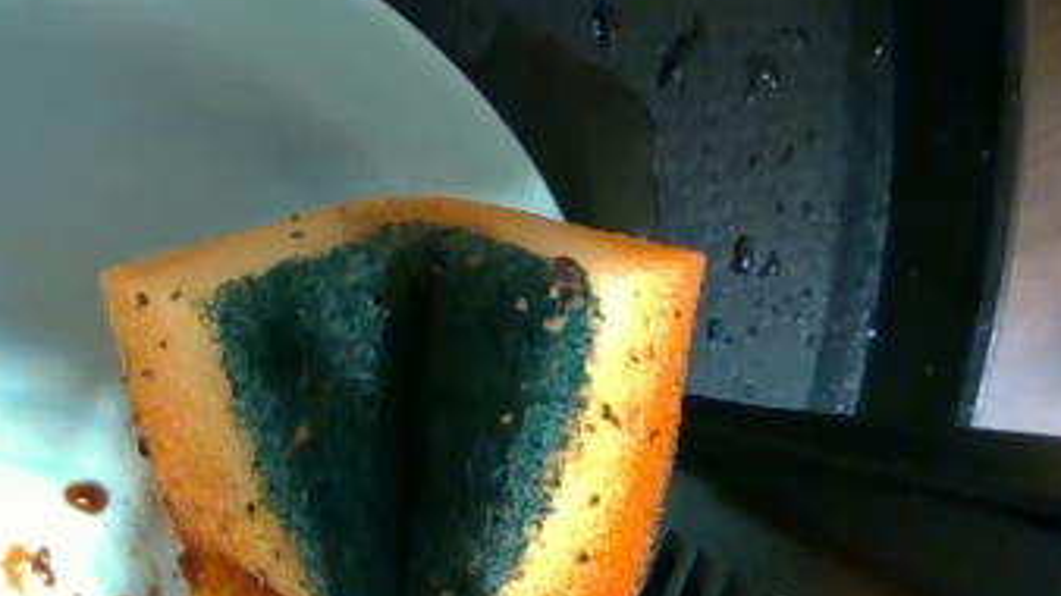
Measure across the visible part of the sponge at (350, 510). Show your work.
True size ≈ 4.6 cm
Edges: (165, 500), (653, 527)
Size in the image = √((653 − 165)² + (527 − 500)²) = 489 px
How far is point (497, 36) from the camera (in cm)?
14.3
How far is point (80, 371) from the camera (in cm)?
11.3
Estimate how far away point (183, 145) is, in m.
0.117
